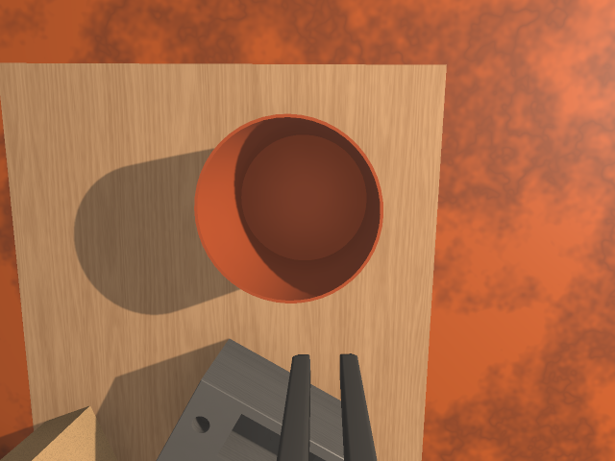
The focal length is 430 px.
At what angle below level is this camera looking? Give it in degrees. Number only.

79

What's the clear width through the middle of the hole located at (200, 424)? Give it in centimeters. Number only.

1.3

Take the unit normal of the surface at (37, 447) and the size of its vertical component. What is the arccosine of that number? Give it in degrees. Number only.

90

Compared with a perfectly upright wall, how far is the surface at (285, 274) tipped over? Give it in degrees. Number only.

4

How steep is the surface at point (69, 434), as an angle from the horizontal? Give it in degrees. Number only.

90

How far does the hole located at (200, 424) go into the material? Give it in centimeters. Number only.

1.4

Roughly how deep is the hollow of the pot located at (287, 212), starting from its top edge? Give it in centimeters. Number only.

8.4

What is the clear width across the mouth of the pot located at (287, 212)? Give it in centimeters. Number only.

10.8

